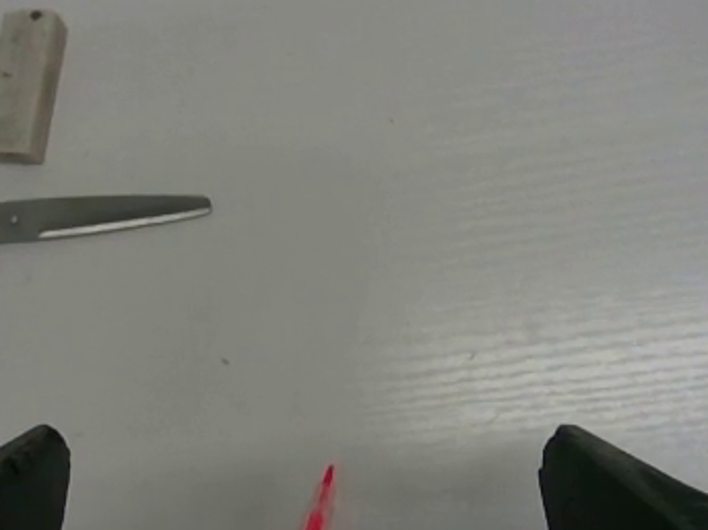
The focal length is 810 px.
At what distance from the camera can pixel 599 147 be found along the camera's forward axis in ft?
0.84

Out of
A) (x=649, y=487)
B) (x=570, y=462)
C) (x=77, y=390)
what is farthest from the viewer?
(x=77, y=390)

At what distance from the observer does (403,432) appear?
24.7 centimetres

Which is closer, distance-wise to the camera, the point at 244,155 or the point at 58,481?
the point at 58,481

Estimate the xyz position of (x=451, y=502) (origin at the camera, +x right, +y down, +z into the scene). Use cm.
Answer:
(2.9, 7.1, 24.1)

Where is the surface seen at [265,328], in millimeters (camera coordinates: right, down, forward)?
(-29, 21, 262)

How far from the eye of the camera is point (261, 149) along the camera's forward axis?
0.28 metres

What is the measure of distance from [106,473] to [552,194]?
16.9cm

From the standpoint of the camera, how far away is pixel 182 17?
11.46 inches

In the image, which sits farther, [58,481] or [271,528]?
[271,528]

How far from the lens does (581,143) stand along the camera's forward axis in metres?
0.26

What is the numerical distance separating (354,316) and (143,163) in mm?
92

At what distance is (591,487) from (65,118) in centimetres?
23.5

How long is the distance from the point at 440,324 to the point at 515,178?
0.05 metres

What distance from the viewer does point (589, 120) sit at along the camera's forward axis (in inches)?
10.20

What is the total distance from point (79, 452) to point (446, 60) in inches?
6.98

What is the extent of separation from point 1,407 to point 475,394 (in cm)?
16.0

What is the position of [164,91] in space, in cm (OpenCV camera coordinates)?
(-6.7, -6.1, 28.6)

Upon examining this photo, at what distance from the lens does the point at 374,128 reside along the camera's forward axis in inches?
10.64

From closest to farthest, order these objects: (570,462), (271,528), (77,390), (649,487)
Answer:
1. (649,487)
2. (570,462)
3. (271,528)
4. (77,390)

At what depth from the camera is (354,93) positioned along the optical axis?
27.4 centimetres

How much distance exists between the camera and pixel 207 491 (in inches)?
9.96

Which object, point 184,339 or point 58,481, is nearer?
point 58,481
